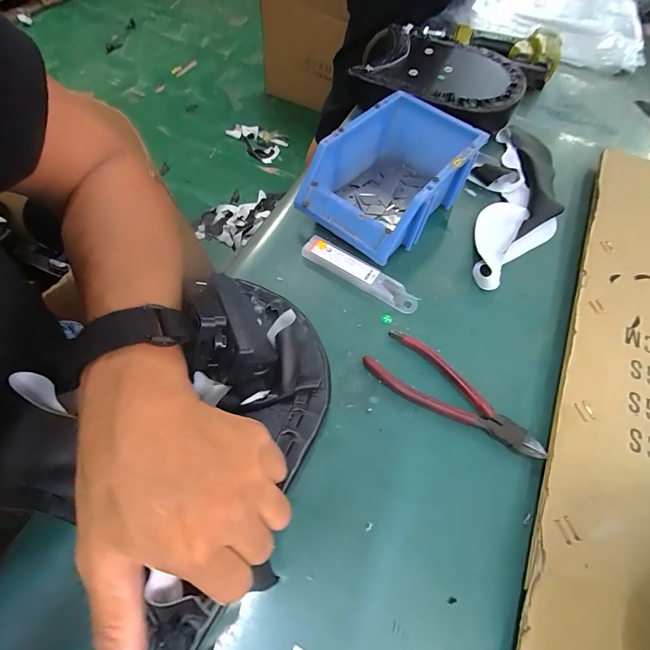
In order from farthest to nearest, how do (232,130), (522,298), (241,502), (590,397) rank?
(232,130), (522,298), (590,397), (241,502)

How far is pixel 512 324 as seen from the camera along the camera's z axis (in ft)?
1.18

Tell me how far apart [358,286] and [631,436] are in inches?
10.19

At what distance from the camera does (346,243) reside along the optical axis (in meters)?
0.37

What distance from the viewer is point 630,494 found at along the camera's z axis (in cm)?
27.0

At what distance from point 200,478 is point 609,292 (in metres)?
0.41

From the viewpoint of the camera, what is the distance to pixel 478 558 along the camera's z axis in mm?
251

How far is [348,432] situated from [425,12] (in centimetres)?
80.9

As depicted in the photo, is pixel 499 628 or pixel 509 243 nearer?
pixel 499 628

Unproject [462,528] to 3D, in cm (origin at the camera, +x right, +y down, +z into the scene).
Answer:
(9.9, 14.6, 25.9)

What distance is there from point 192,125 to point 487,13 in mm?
1492

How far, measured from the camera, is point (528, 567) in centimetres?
24.9

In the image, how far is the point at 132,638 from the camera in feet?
0.50

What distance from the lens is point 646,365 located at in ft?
1.07

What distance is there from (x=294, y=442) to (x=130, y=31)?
2.66 m

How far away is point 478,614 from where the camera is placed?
0.24 meters

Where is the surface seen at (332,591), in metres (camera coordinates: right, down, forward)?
(0.005, 0.177, 0.240)

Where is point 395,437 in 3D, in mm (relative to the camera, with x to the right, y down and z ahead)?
(57, 91, 292)

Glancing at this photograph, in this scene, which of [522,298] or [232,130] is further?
[232,130]

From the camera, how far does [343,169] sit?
1.361 ft

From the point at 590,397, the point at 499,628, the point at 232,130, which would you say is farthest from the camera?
the point at 232,130

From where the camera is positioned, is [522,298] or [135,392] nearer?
[135,392]

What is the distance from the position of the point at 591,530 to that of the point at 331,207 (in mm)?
339
